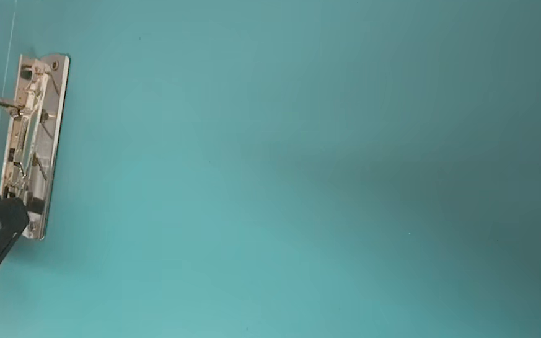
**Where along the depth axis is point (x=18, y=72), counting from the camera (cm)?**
The camera is separated from point (x=18, y=72) by 20.7 cm.

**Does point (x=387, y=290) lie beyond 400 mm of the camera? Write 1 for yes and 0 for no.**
0

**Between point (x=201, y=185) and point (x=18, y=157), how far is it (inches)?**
The distance from point (x=18, y=157) to point (x=201, y=185) is 4.3 in.

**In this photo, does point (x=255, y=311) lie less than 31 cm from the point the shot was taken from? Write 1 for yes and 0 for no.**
1

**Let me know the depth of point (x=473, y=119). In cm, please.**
In camera coordinates, point (x=473, y=119) has a depth of 15.6 cm.

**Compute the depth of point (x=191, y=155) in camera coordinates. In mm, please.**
Point (x=191, y=155) has a depth from the camera of 180 mm.

